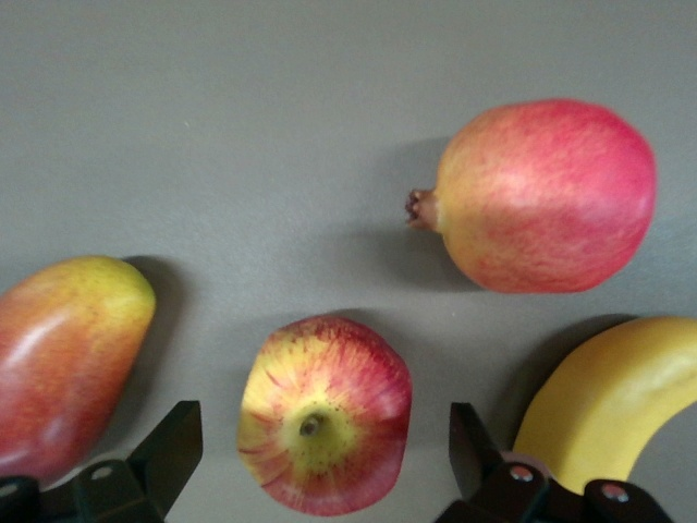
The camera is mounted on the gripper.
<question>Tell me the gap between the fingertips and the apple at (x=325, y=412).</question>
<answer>0.022 meters</answer>
